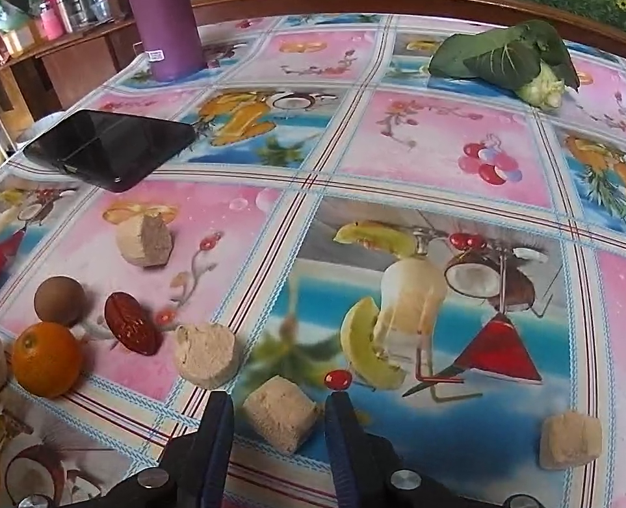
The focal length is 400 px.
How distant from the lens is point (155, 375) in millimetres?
140

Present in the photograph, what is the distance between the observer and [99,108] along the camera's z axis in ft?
1.174

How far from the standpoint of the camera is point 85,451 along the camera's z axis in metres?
0.116

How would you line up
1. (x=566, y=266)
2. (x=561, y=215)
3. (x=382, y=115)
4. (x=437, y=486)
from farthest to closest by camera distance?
(x=382, y=115), (x=561, y=215), (x=566, y=266), (x=437, y=486)

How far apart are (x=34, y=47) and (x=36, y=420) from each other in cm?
187.4

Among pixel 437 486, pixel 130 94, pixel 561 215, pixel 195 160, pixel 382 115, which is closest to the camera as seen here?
pixel 437 486

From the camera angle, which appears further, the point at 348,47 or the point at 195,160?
the point at 348,47

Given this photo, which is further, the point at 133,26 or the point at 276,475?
the point at 133,26

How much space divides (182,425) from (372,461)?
0.074m

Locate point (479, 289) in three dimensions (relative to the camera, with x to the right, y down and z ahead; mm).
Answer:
(70, 13, 157)

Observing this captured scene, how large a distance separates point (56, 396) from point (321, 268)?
0.127 meters

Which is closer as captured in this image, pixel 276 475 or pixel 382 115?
pixel 276 475

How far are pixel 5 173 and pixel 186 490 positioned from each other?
1.158 ft

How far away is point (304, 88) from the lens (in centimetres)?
32.1

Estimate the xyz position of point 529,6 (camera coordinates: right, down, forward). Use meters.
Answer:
(0.611, -0.702, 0.832)

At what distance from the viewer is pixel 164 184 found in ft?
0.765

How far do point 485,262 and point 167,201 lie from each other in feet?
0.564

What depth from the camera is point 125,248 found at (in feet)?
0.552

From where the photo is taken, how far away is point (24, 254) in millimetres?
204

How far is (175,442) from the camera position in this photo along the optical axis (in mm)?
88

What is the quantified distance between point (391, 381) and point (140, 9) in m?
0.422

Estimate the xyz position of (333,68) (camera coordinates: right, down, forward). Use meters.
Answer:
(0.022, -0.180, 0.358)

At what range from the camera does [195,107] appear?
31.8cm
